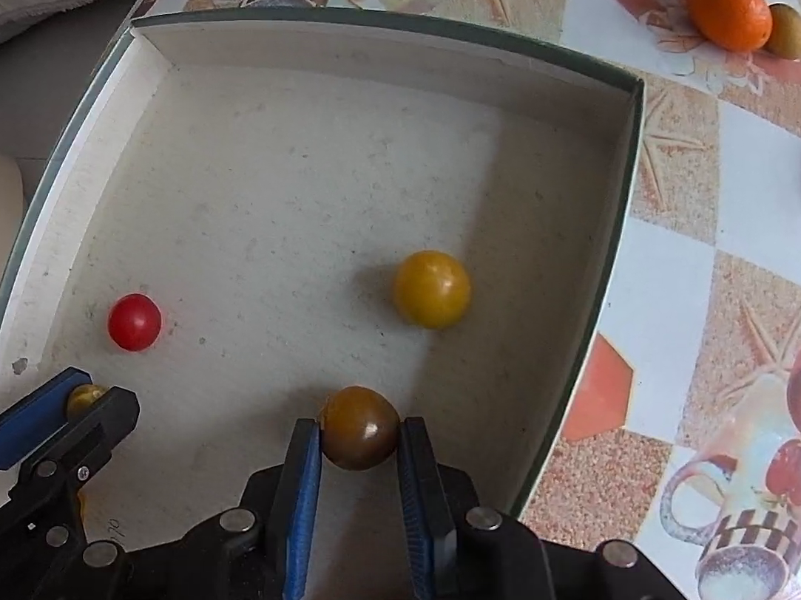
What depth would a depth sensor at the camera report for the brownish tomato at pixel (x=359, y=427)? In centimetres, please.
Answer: 11.3 centimetres.
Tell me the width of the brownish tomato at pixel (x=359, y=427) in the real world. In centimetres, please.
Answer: 2.0 centimetres.
